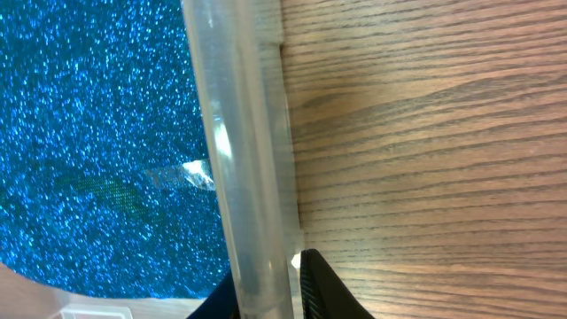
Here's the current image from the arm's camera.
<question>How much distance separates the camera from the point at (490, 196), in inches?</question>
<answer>It's about 6.8 inches away.</answer>
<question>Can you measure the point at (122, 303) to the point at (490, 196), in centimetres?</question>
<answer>My estimate is 30.5 centimetres.</answer>
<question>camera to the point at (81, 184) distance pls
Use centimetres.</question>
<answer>21.0 centimetres or so.</answer>
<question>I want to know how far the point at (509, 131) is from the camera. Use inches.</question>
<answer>It's roughly 6.4 inches from the lens.</answer>
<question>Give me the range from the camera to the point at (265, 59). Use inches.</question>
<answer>The depth is 6.7 inches.</answer>
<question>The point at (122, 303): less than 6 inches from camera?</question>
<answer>No</answer>
